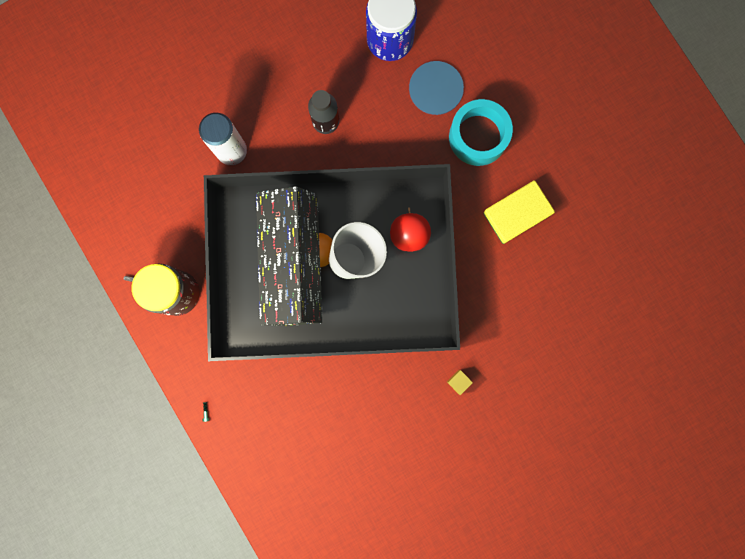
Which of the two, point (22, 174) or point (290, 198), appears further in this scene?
point (22, 174)

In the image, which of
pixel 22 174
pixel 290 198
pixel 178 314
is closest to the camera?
pixel 290 198

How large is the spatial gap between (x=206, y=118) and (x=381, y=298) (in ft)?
1.33

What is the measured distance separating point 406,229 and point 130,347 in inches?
47.57

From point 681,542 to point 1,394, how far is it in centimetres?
179.5

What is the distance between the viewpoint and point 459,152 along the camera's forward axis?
124.7 cm

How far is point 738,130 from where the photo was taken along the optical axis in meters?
2.16

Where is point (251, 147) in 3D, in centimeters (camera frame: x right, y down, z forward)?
(-20.9, -22.8, 128.1)

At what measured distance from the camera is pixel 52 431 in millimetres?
2090

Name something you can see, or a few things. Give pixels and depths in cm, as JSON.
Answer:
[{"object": "cup", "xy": [357, 251], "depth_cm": 122.1}]

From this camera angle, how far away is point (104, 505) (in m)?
2.07

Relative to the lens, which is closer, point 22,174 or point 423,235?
point 423,235

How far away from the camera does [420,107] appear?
1.28 m

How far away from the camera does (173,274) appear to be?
113.0 cm

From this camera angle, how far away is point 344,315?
125.2 centimetres

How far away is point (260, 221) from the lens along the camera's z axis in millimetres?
1161

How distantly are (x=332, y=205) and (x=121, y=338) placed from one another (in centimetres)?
110.4

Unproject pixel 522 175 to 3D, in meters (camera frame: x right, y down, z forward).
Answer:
(0.258, -0.178, 1.274)
